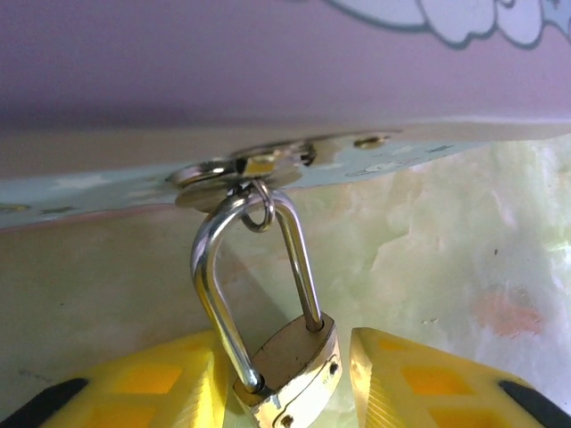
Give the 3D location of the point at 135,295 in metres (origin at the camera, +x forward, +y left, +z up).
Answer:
(0.087, 0.037, -0.020)

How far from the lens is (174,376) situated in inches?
2.79

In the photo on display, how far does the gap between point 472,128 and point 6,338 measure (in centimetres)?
9.5

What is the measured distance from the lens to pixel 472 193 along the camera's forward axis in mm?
174

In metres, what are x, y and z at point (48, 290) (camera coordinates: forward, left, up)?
(0.077, 0.053, -0.017)

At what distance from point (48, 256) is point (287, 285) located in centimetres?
6.4

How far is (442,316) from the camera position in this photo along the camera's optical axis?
0.489ft

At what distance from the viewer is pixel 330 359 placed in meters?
0.09

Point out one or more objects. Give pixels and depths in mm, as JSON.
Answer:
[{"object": "tiny brass-gold padlock", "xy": [290, 358], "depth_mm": 89}]

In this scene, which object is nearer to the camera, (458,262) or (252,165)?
(252,165)

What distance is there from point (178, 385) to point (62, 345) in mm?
34

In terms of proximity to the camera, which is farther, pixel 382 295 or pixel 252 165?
pixel 382 295

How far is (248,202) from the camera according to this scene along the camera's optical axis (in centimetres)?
5.7

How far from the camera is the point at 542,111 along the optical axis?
5.2 cm

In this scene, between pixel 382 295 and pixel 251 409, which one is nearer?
pixel 251 409

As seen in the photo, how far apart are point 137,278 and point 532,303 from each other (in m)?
0.20

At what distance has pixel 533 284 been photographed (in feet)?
0.64

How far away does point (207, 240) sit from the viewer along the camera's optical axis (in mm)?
60
